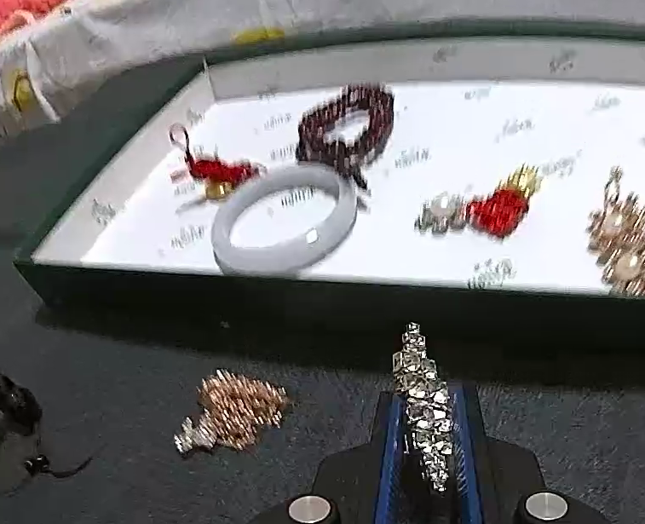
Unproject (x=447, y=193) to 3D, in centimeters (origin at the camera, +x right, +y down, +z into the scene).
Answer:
(5.5, -3.0, 22.6)

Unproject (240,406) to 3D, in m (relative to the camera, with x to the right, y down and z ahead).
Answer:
(-0.028, 0.047, 0.169)

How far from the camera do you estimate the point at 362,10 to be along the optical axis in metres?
0.503

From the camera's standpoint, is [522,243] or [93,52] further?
[93,52]

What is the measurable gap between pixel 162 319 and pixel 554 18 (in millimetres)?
425

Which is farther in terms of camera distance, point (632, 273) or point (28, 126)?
point (28, 126)

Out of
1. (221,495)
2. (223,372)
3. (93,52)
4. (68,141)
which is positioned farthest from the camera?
(93,52)

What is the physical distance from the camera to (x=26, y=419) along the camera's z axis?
0.196 meters

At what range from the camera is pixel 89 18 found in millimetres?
687

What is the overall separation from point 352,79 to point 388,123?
78mm

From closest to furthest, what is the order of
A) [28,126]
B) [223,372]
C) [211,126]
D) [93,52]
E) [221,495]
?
[221,495]
[223,372]
[211,126]
[93,52]
[28,126]

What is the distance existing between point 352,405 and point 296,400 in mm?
20

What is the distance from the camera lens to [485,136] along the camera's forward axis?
253 mm

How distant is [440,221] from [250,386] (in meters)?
0.101

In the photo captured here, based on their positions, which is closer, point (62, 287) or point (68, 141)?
point (62, 287)

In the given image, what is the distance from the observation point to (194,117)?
0.358 metres

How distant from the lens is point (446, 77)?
306 mm

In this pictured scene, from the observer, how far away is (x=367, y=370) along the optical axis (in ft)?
0.566

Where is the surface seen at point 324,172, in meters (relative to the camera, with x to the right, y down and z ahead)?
(0.000, -0.043, 0.249)

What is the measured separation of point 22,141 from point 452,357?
1.718 ft

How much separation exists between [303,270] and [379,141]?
0.286 ft

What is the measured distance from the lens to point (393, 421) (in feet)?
0.343

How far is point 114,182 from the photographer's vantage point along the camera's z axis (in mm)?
295
